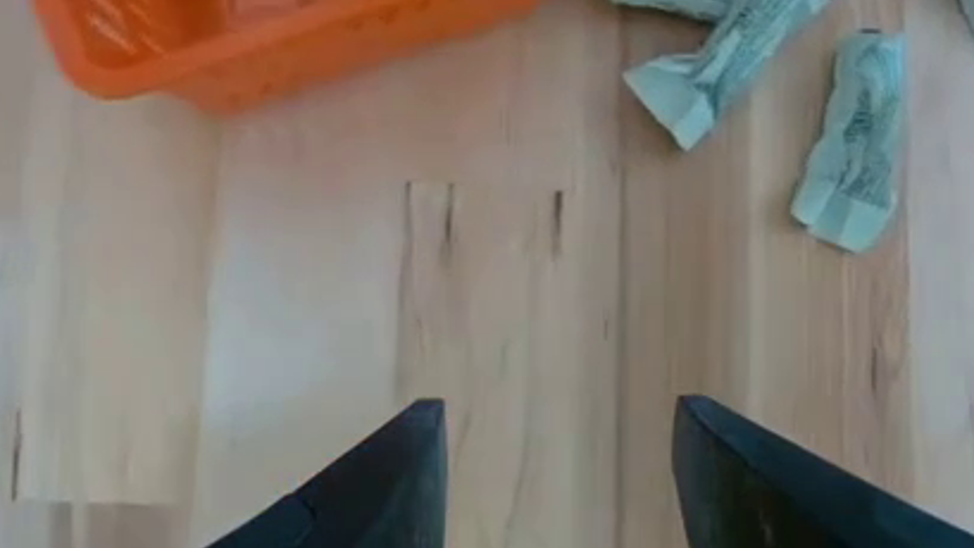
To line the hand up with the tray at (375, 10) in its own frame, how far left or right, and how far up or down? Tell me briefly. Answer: Go 32 millimetres left and 57 millimetres up.
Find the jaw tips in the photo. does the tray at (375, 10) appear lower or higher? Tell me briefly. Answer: The tray at (375, 10) is higher in the photo.
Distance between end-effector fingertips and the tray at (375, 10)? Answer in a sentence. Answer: The straight-line distance between the gripper tips and the tray at (375, 10) is 80 millimetres.
